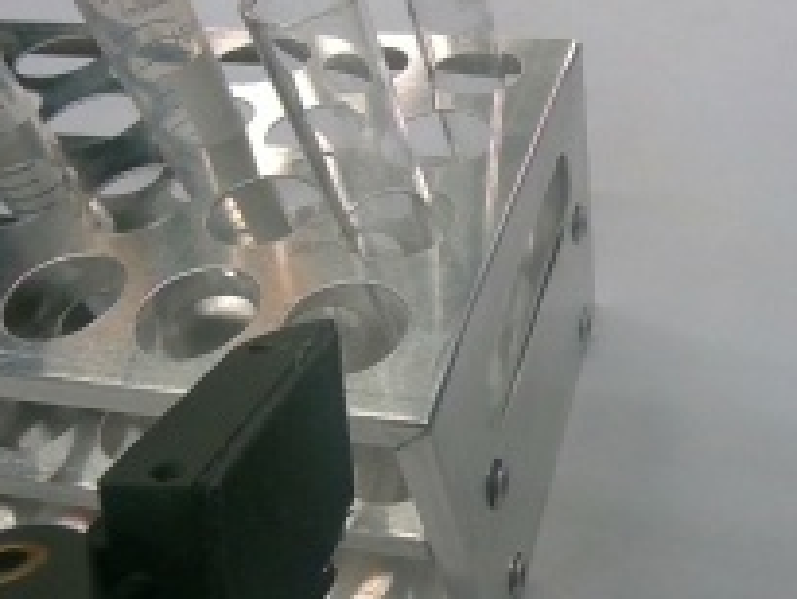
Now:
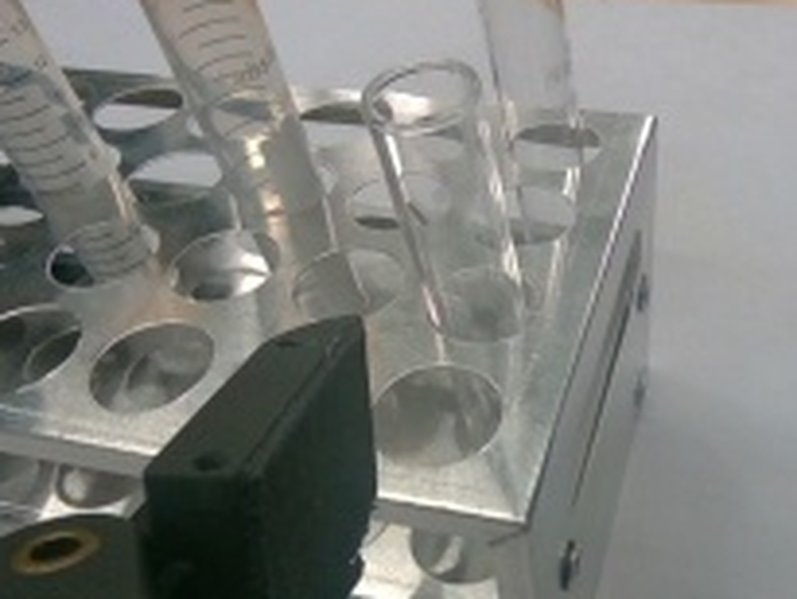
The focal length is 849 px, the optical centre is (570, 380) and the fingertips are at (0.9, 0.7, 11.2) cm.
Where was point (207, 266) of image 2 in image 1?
[126, 199]
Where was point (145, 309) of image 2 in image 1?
[62, 242]
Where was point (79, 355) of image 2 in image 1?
out of view
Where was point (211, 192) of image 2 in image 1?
[130, 130]
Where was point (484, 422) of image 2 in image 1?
[390, 331]
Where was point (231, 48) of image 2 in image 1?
out of view
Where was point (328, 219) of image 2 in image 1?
[245, 151]
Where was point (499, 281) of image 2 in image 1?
[408, 195]
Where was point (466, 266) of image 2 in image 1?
[376, 182]
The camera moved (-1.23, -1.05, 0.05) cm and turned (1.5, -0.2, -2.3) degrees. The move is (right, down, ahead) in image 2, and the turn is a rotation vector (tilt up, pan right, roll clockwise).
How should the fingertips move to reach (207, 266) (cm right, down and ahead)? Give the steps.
Match in image 1: (126, 199)
Lens distortion: small
Corrected for the turn = (126, 199) rotated by (-1.5, 0.2, 2.3) degrees = (139, 205)
Shift in x = 139 - 207 = -68 px
Pixels from centre = 139 - 570 = -431 px
Depth = (focal length * move right - pixels from centre * move ahead) / shift = (849 * (-1.23) - (-431) * 0.05) / (-68) = (-1044.27 - (-21.55)) / (-68) = -1022.72 / (-68) = 15.0 cm
Right of the camera = (x - centre x) * depth / focal length = (207 - 570) * 15.0 / 849 = -6.4 cm
Down from the camera = (y - centre y) * depth / focal length = (266 - 380) * 15.0 / 849 = -2.0 cm
Offset = (right, down, depth) - fingertips = (-6.4, -2.0, 15.0) - (0.9, 0.7, 11.2) = (-7.3, -2.7, 3.8) cm
Would closing now pinch that exact spot? no
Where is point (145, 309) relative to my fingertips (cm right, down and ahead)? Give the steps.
Match in image 1: (62, 242)
Lens distortion: small
Corrected for the turn = (62, 242) rotated by (-1.5, 0.2, 2.3) degrees = (74, 245)
Shift in x = 74 - 145 = -71 px
Pixels from centre = 74 - 570 = -496 px
Depth = (focal length * move right - pixels from centre * move ahead) / shift = (849 * (-1.23) - (-496) * 0.05) / (-71) = (-1044.27 - (-24.8)) / (-71) = -1019.47 / (-71) = 14.4 cm
Right of the camera = (x - centre x) * depth / focal length = (145 - 570) * 14.4 / 849 = -7.2 cm
Down from the camera = (y - centre y) * depth / focal length = (309 - 380) * 14.4 / 849 = -1.2 cm
Offset = (right, down, depth) - fingertips = (-7.2, -1.2, 14.4) - (0.9, 0.7, 11.2) = (-8.1, -1.9, 3.2) cm
Would closing now pinch that exact spot? no
